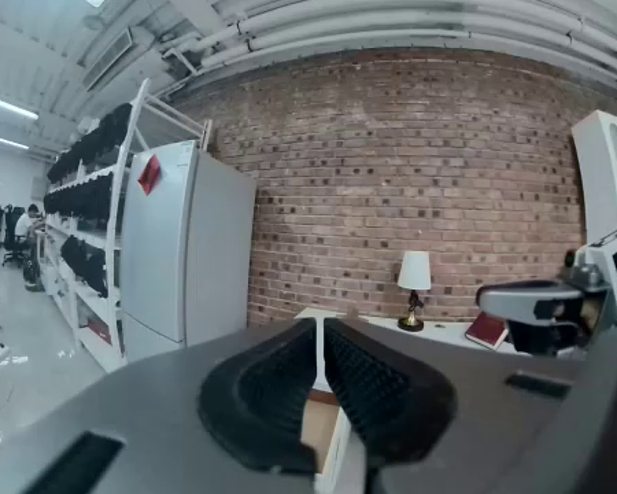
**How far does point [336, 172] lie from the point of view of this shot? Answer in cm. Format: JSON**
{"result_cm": 115.8}

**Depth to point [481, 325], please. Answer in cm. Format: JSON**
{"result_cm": 70.4}

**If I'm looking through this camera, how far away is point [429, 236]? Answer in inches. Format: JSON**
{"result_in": 39.6}

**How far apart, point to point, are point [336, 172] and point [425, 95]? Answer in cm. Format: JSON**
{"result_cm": 76.6}

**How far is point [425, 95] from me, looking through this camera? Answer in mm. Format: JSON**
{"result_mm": 951}

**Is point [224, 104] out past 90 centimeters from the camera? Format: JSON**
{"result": true}

